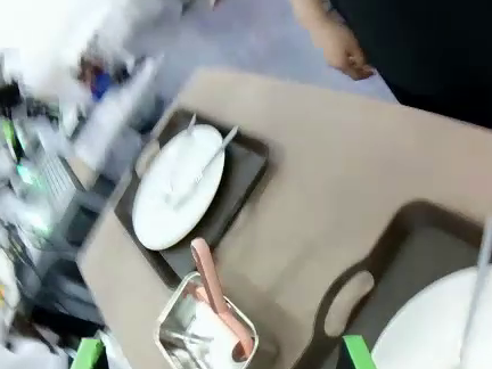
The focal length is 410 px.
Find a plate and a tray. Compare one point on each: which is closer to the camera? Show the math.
Plate: at (160, 221), depth ≈ 80.1 cm
Tray: at (246, 155), depth ≈ 70.0 cm
Compare the depths: 70.0 < 80.1
Answer: tray
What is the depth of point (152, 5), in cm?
406.0
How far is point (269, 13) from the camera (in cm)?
272.7
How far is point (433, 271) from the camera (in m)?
0.405
